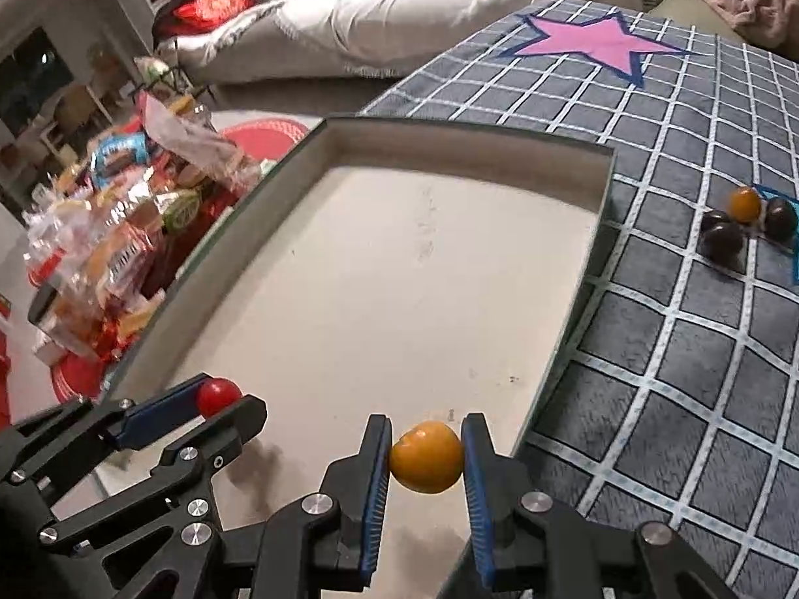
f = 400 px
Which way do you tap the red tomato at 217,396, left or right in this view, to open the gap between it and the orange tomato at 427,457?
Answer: left
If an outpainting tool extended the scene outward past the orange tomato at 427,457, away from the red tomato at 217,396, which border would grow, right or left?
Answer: right
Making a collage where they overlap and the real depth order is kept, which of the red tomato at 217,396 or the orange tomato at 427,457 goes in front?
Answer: the orange tomato
